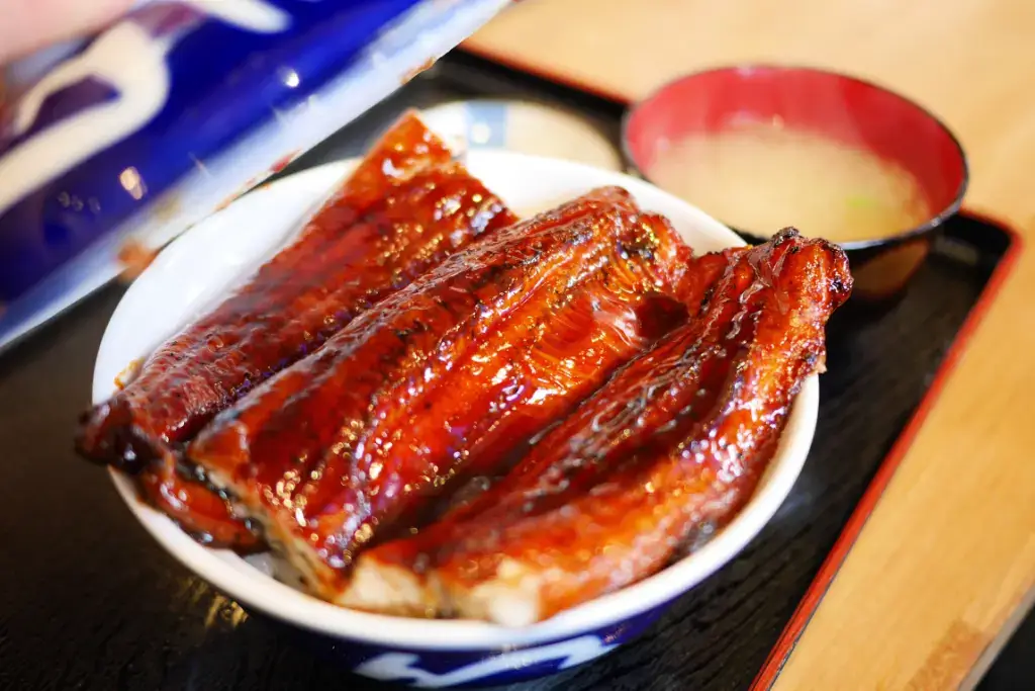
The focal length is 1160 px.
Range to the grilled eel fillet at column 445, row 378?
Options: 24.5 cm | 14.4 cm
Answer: 24.5 cm
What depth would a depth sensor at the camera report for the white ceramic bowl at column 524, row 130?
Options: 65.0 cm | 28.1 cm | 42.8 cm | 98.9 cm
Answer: 42.8 cm
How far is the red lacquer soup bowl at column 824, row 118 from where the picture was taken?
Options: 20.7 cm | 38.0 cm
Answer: 38.0 cm
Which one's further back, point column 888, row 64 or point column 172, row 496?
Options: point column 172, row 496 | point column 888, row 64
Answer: point column 888, row 64
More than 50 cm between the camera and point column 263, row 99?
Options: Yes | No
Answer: No
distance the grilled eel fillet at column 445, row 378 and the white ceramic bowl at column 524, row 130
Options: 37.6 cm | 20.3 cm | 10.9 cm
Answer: 20.3 cm
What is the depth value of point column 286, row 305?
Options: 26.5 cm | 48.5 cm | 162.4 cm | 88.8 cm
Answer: 26.5 cm
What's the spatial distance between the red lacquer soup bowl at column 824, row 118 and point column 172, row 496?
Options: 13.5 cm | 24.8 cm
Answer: 24.8 cm
